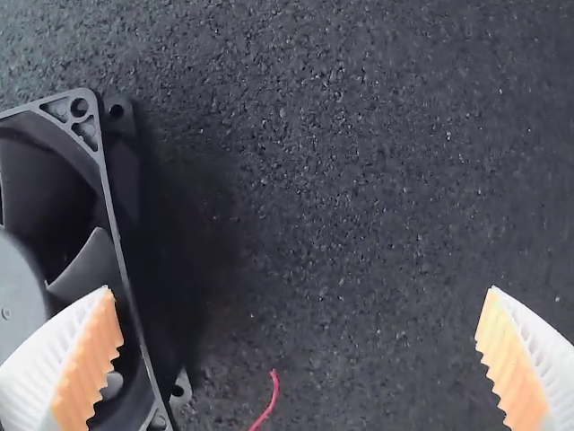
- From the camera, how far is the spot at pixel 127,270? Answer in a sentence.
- The depth of the spot at pixel 127,270 is 10.5 cm.
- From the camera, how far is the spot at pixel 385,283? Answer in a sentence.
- The depth of the spot at pixel 385,283 is 14.1 cm.
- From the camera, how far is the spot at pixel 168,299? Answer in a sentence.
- The depth of the spot at pixel 168,299 is 13.9 cm.
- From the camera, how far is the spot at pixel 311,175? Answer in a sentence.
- The depth of the spot at pixel 311,175 is 13.7 cm.
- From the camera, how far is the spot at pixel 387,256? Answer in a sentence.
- The depth of the spot at pixel 387,256 is 14.0 cm.
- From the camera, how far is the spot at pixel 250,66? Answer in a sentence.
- The depth of the spot at pixel 250,66 is 13.2 cm.
